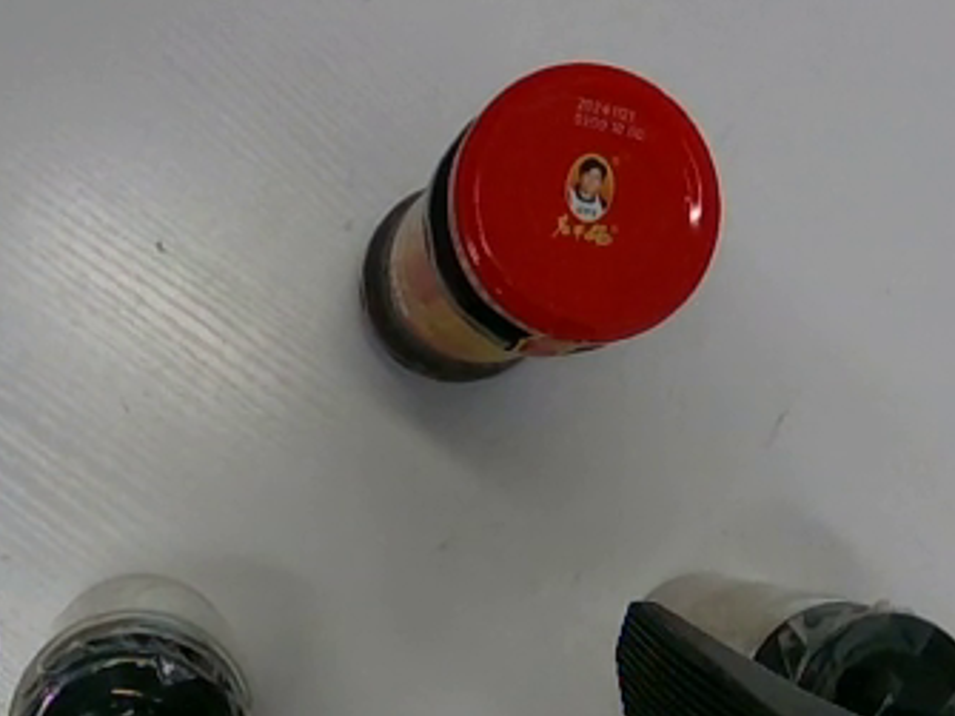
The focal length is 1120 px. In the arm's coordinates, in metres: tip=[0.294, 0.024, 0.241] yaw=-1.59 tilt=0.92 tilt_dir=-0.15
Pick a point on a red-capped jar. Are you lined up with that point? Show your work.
Red-capped jar: at (563, 226)
Spot straight below the gripper: (213, 555)
Offset right in the image ≈ 0.073 m
Offset up in the image ≈ 0.080 m
Image right, in the arm's axes = (cos(yaw), sin(yaw)) = (cos(-1.59), sin(-1.59)) = (-0.019, -1.000)
Image up, in the arm's axes = (-sin(yaw), cos(yaw)) = (1.000, -0.019)
Move = offset right · image right + offset up · image up = 0.073 · (-0.019, -1.000) + 0.080 · (1.000, -0.019) = (0.079, -0.075) m
New position = tip + move = (0.294, 0.024) + (0.079, -0.075) = (0.373, -0.051) m
Length of the move = √(0.079² + (-0.075)²) = 0.109 m
Lined up (within 0.02 m)? 0.109 ≥ 0.02, so no
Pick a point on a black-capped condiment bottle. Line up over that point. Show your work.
Black-capped condiment bottle: at (132, 703)
Spot straight below the gripper: (213, 555)
Offset right in the image ≈ -0.023 m
Offset up in the image ≈ -0.029 m
Image right, in the arm's axes = (cos(yaw), sin(yaw)) = (cos(-1.59), sin(-1.59)) = (-0.019, -1.000)
Image up, in the arm's axes = (-sin(yaw), cos(yaw)) = (1.000, -0.019)
Move = offset right · image right + offset up · image up = -0.023 · (-0.019, -1.000) + (-0.029) · (1.000, -0.019) = (-0.029, 0.024) m
New position = tip + move = (0.294, 0.024) + (-0.029, 0.024) = (0.265, 0.048) m
Length of the move = √((-0.029)² + 0.024²) = 0.038 m
Lined up already (within 0.02 m)? 0.038 ≥ 0.02, so no
